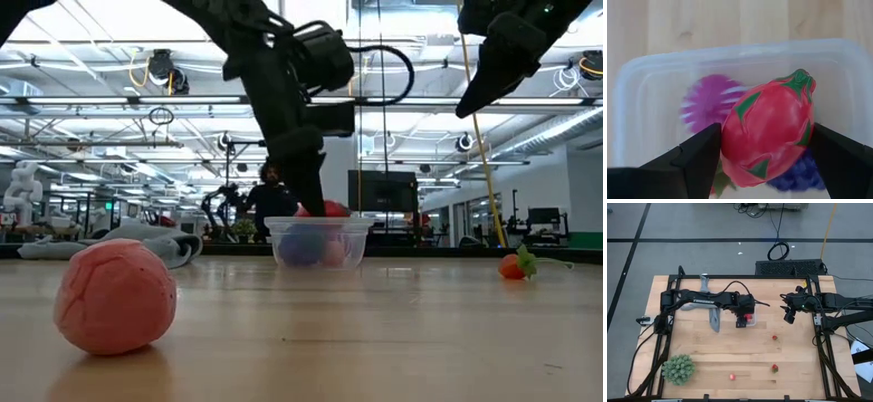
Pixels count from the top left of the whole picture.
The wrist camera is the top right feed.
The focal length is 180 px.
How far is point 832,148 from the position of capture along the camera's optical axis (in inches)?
3.07

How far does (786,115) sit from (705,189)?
50 mm

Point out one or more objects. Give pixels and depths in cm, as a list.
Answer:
- container (637,94): 18.6 cm

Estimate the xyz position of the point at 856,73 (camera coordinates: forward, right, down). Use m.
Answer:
(0.152, 0.102, -0.023)

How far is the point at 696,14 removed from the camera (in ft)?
0.589

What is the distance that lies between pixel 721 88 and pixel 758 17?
0.267 ft

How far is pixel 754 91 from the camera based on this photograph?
0.096m

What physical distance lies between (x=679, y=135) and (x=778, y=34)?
13.4 cm

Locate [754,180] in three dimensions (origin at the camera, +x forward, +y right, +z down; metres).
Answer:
(0.093, 0.007, 0.042)

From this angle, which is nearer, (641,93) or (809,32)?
(809,32)

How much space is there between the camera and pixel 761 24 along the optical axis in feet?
0.551

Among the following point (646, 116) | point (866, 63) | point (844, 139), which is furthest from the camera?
point (646, 116)

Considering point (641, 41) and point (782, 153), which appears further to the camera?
point (641, 41)

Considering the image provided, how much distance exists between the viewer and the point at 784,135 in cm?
8.5

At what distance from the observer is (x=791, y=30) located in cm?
16.3

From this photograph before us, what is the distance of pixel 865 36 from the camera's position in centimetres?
15.2

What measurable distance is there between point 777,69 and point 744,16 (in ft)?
0.200

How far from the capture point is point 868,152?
65mm
